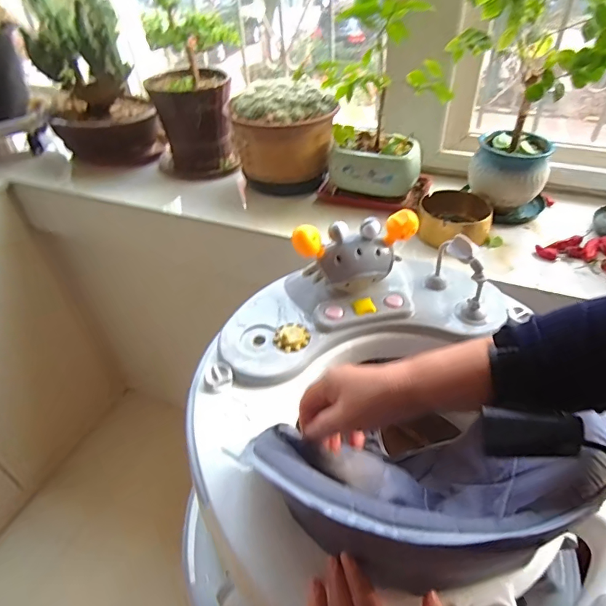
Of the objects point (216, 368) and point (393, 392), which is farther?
point (216, 368)

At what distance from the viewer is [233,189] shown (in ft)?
3.953

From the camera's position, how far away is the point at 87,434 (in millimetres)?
1694

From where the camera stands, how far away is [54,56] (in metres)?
1.059

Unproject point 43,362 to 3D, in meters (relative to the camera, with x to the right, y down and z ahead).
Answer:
(-0.866, 0.198, 1.482)

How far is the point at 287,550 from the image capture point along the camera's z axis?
41.8 centimetres

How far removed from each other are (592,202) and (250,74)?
931 mm

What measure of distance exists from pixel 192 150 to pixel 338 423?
890 millimetres

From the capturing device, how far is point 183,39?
0.907 metres

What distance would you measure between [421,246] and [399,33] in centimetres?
39.2

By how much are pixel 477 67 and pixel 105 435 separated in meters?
1.758

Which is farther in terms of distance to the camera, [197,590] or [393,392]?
[197,590]

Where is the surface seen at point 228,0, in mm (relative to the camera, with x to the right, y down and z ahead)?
(-196, -796, 1127)

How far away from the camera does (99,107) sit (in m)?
1.165

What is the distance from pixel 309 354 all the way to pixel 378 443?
9.90 inches

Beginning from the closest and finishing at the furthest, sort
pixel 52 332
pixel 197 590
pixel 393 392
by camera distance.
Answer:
pixel 393 392, pixel 197 590, pixel 52 332

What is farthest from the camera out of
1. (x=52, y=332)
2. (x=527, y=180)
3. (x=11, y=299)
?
(x=52, y=332)

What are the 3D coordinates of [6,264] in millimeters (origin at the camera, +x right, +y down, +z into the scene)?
(-838, -110, 1246)

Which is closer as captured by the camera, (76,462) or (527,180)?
(527,180)

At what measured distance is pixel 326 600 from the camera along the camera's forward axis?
1.244ft

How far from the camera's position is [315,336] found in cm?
58.0

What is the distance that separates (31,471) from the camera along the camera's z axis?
1494 mm

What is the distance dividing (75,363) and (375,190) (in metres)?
1.268
